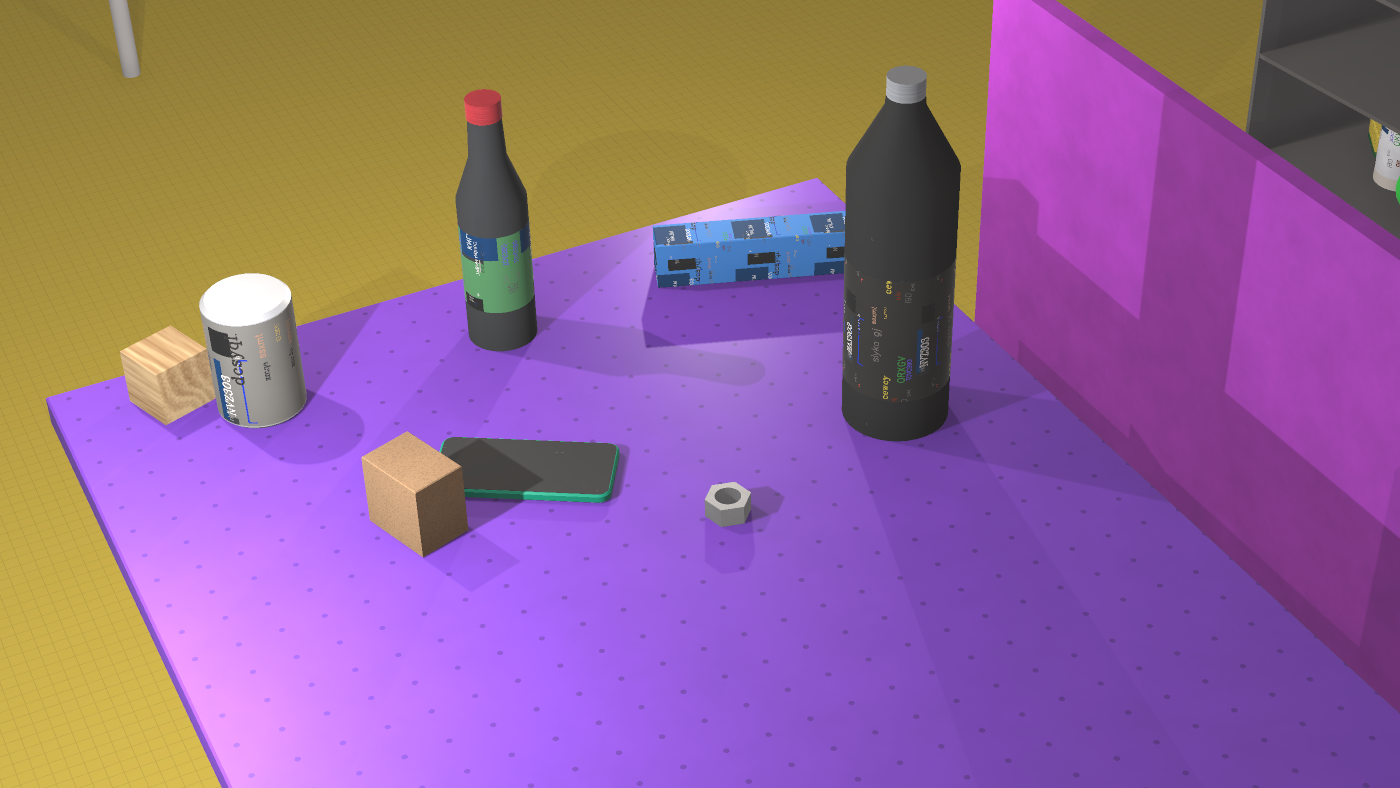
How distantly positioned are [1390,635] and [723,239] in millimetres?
662

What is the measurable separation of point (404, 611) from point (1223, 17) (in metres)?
2.458

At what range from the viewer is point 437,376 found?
194.7cm

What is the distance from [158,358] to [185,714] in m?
0.724

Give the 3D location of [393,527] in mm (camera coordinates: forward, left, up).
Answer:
(1767, 237, -103)

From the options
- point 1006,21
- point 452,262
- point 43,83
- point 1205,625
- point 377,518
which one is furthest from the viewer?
point 43,83

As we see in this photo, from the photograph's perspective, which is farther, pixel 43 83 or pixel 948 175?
pixel 43 83

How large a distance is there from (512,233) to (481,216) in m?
0.032

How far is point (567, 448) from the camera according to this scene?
6.063 ft

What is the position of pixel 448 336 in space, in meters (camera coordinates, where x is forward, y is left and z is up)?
(1.995, 0.219, 0.050)

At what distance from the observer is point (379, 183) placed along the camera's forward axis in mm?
3397

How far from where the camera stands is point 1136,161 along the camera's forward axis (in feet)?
6.745

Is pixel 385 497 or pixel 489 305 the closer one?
pixel 385 497

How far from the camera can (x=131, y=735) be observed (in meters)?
2.470

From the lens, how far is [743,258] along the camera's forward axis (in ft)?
6.693

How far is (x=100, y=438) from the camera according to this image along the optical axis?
6.188 ft

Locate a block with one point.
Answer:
[168, 375]

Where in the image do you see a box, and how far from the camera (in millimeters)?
(415, 493), 1716 millimeters

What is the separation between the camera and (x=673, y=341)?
6.500ft
